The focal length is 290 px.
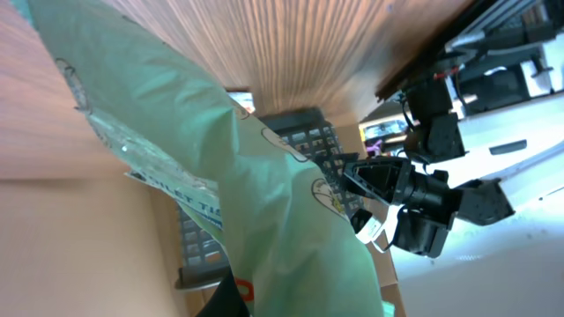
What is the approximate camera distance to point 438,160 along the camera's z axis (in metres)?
0.43

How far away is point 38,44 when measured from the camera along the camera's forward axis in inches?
7.69

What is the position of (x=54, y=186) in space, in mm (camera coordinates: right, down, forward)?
(-505, 65, 634)

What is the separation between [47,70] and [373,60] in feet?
1.19

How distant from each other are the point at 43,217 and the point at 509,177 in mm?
857

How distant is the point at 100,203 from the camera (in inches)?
30.32

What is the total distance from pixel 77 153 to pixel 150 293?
0.57m

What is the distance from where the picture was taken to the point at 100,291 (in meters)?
0.07

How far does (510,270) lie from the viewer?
211.2 centimetres

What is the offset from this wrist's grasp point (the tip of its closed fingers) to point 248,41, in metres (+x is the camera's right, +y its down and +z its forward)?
(-0.028, -0.141, 0.166)

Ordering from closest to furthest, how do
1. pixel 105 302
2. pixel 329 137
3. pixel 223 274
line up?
pixel 105 302 → pixel 223 274 → pixel 329 137

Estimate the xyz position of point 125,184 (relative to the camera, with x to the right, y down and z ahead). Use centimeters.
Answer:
(-48.8, 8.6, 90.3)

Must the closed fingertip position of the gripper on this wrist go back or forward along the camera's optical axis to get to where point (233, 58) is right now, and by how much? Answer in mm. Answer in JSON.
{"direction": "forward", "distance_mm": 194}

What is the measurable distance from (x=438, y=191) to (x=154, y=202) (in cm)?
93.0

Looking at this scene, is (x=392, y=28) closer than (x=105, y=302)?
No

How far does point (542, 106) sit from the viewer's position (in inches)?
16.39

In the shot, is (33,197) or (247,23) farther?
(33,197)

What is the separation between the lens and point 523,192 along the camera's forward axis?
41.3 cm

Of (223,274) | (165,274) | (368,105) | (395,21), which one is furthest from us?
(165,274)

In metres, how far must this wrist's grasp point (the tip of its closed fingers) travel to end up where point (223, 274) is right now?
0.47

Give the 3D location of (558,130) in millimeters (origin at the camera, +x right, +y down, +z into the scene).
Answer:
(410, -39, 417)

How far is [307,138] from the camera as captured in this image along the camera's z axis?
1.878ft

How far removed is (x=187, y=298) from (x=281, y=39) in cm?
104.9

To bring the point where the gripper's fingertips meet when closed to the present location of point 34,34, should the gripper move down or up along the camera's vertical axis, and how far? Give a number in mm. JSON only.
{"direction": "up", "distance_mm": 115}

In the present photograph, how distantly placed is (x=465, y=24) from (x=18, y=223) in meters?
0.79

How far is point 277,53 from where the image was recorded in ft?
0.98

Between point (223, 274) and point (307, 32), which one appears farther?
point (223, 274)
